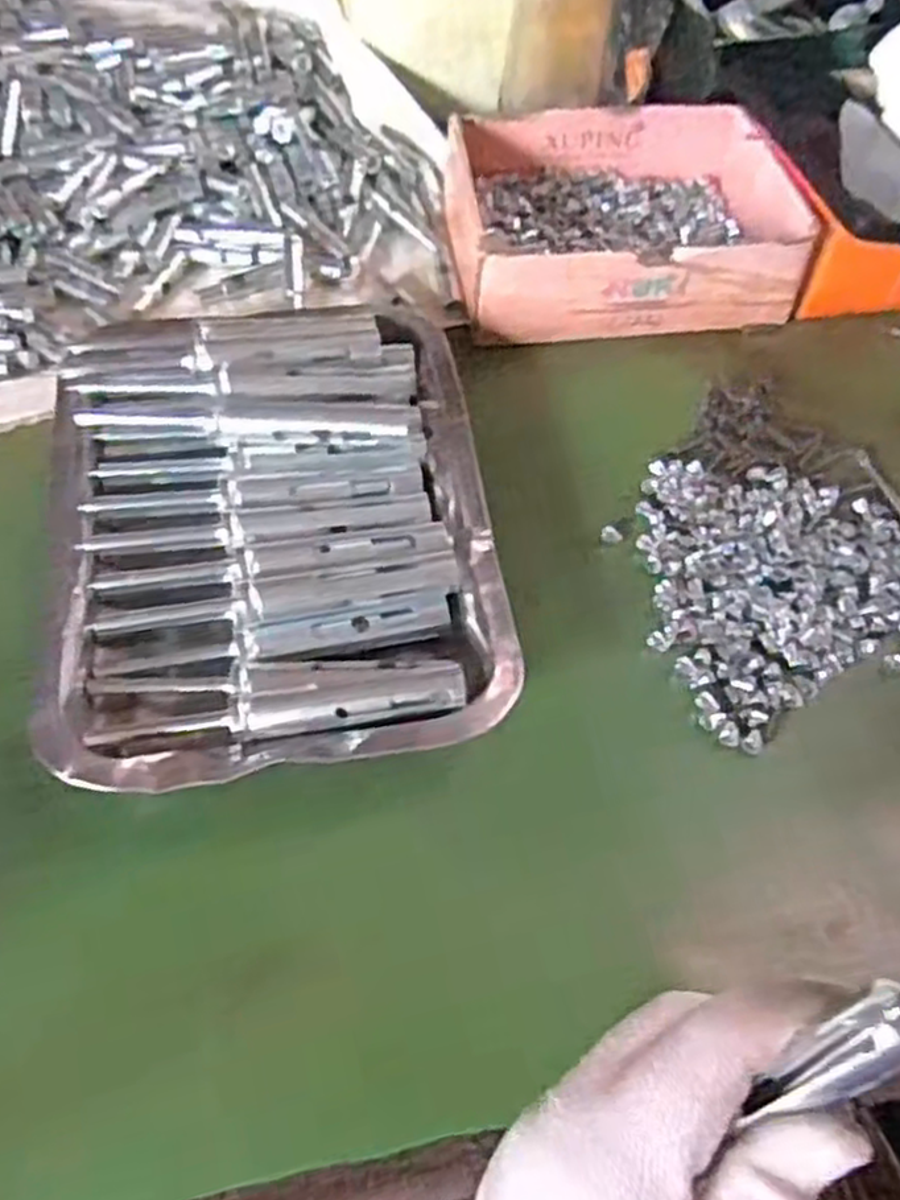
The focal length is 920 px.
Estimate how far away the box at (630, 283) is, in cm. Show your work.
Edges: (446, 243), (816, 214)
Physical size: about 20.3 cm
Size in pixels = sqrt((816 - 446)^2 + (243 - 214)^2) = 371 px
Distance = focal length * physical size / size in pixels = 920 * 20.3 / 371 = 50.3 cm
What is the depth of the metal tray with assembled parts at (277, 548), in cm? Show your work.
Edges: (44, 666), (525, 669)
Physical size: about 20.8 cm
Size in pixels = sqrt((525 - 44)^2 + (669 - 666)^2) = 481 px
Distance = focal length * physical size / size in pixels = 920 * 20.8 / 481 = 39.8 cm
